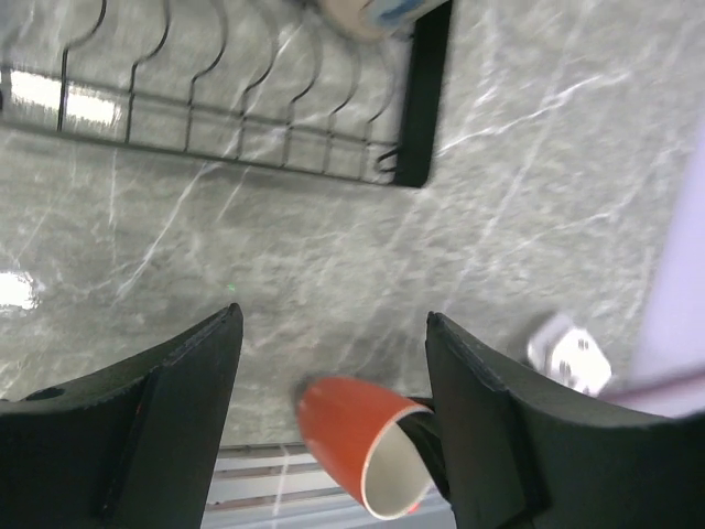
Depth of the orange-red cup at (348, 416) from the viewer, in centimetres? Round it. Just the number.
32

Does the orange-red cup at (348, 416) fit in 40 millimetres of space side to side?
no

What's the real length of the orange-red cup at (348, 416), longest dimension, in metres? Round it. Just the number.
0.12

